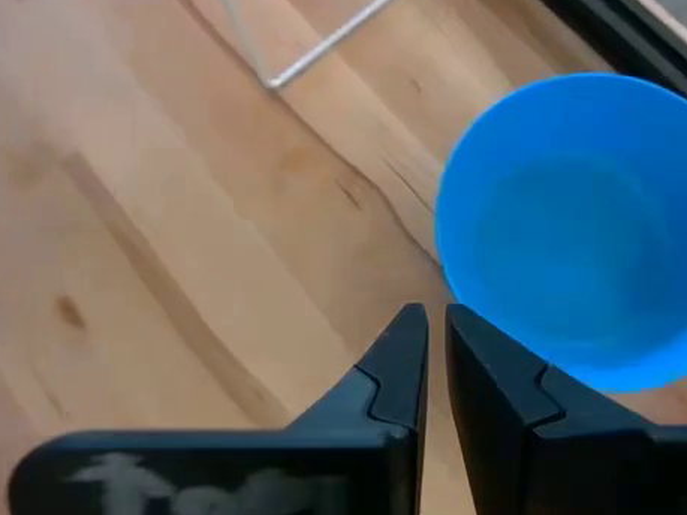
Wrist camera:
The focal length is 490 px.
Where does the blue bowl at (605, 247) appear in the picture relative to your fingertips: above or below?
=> above
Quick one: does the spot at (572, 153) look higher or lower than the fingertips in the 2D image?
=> higher
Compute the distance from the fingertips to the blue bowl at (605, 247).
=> 14.1 cm
